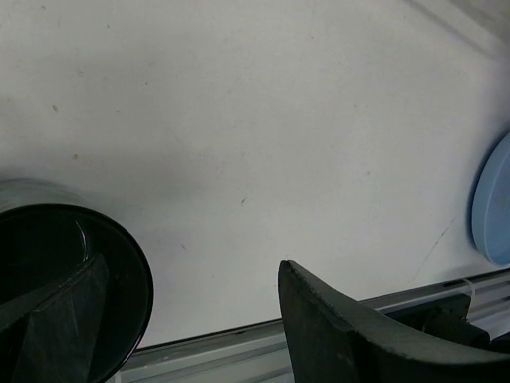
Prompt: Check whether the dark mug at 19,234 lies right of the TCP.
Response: No.

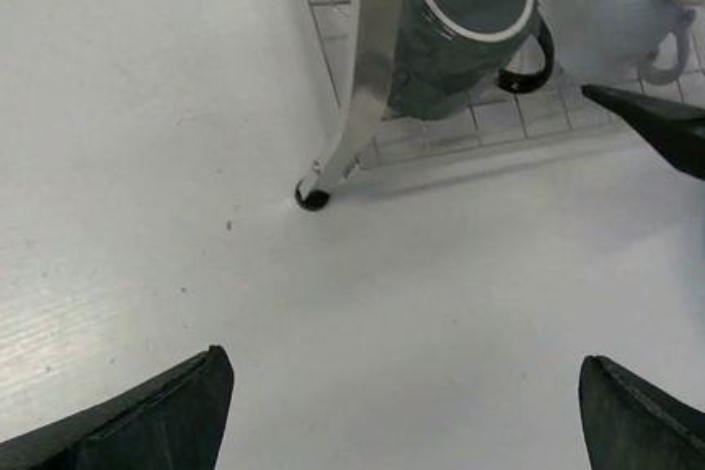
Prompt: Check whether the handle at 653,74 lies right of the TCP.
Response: Yes.

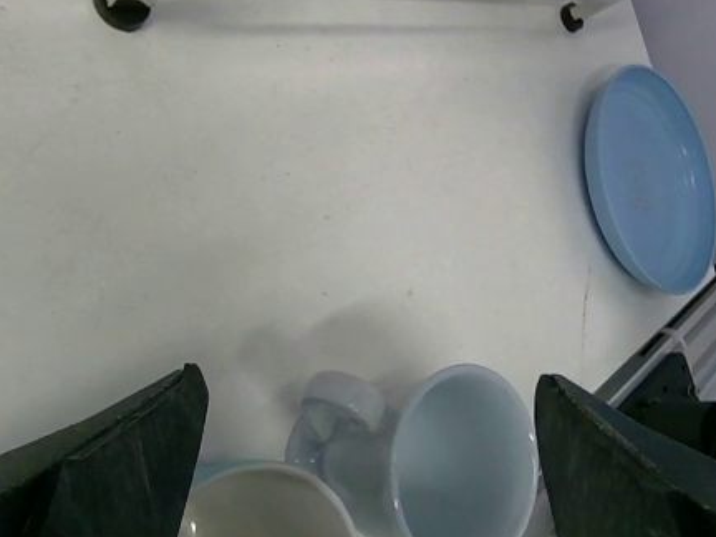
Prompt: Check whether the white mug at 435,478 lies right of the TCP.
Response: Yes.

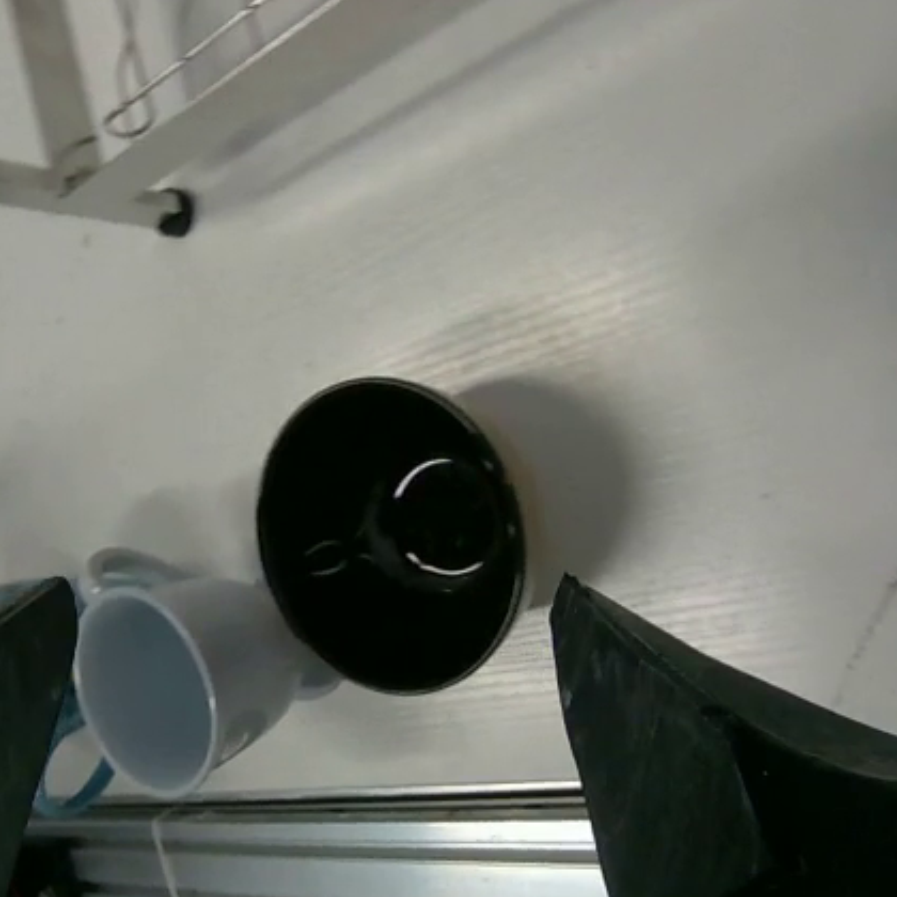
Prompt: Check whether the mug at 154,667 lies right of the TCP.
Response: No.

